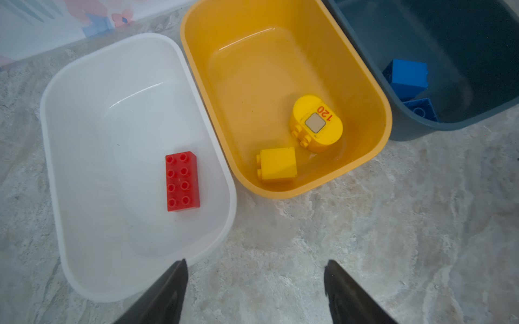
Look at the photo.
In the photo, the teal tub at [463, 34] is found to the right of the gripper.
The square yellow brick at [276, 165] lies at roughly twenty centimetres from the camera.
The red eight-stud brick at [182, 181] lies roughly fifteen centimetres from the fingertips.
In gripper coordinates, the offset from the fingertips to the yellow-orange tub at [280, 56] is four centimetres to the right, ten centimetres up and twenty-four centimetres forward.
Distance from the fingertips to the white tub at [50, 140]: twenty-four centimetres.
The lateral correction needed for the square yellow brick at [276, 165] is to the right.
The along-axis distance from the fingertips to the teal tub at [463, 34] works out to twenty centimetres.
